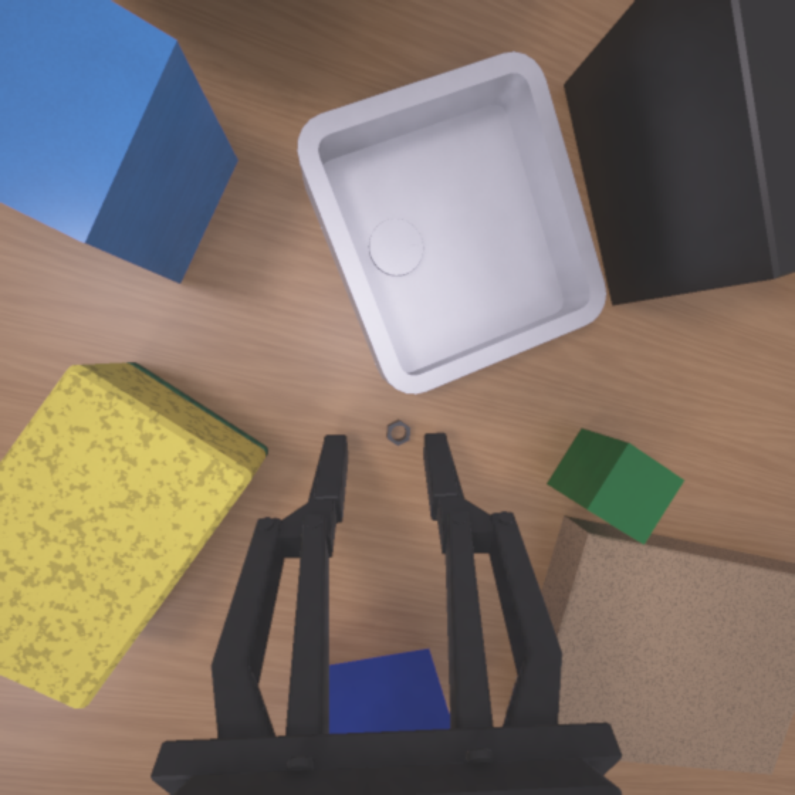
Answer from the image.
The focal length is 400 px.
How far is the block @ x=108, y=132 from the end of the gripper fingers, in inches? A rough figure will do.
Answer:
5 inches
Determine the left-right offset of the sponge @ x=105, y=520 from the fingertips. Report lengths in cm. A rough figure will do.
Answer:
9 centimeters to the left
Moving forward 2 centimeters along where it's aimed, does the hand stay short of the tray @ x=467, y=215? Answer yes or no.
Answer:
yes
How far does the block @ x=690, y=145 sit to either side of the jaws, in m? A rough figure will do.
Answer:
0.10 meters to the right
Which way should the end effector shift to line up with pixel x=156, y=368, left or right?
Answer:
left
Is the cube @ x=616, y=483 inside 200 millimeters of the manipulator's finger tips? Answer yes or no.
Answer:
yes
